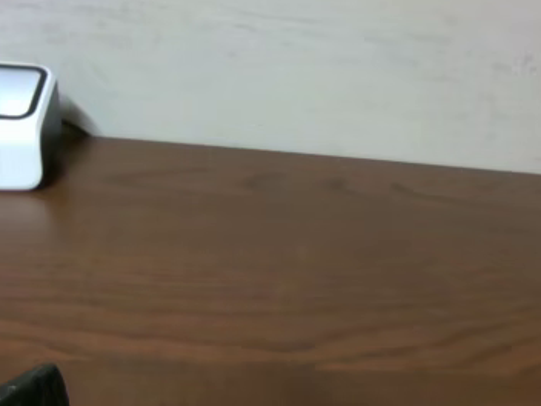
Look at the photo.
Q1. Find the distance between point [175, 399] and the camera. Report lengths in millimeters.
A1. 276 millimeters.

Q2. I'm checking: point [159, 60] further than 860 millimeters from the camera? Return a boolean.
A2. False

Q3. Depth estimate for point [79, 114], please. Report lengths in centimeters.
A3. 58.1 centimeters.

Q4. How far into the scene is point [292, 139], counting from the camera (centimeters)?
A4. 58.3 centimeters.

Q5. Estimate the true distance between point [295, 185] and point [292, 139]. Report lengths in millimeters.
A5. 87 millimeters.

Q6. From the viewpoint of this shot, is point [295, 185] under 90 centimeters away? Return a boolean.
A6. True

